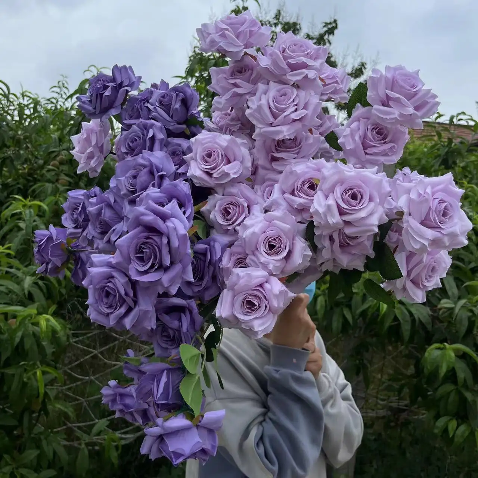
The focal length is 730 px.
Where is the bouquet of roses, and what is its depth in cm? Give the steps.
Pixel: (242, 211)
Edge pixels: (95, 322), (416, 77)
Apparent span = sqrt((416 - 95)^2 + (322 - 77)^2) = 404 px
True span ≈ 65.6 cm
Depth = focal length * true span / apparent span = 730 * 65.6 / 404 = 118.5 cm
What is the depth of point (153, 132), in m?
1.258
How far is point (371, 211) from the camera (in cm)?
109.4
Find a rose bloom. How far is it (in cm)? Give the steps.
Pixel: (252, 301)
Edge pixels: (217, 319), (284, 285)
Apparent span = sqrt((284 - 217)^2 + (319 - 285)^2) = 75 px
True span ≈ 11.2 cm
Depth = focal length * true span / apparent span = 730 * 11.2 / 75 = 109.0 cm
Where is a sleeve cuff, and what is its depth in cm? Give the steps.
Pixel: (288, 358)
Edge pixels: (270, 355), (306, 361)
Apparent span = sqrt((306 - 270)^2 + (361 - 355)^2) = 36 px
True span ≈ 8.2 cm
Depth = focal length * true span / apparent span = 730 * 8.2 / 36 = 166.3 cm
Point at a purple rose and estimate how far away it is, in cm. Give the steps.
Pixel: (156, 247)
Edge pixels: (151, 201), (160, 292)
Apparent span = sqrt((160 - 151)^2 + (292 - 201)^2) = 91 px
True span ≈ 13.6 cm
Depth = focal length * true span / apparent span = 730 * 13.6 / 91 = 109.1 cm
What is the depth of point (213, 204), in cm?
120.2
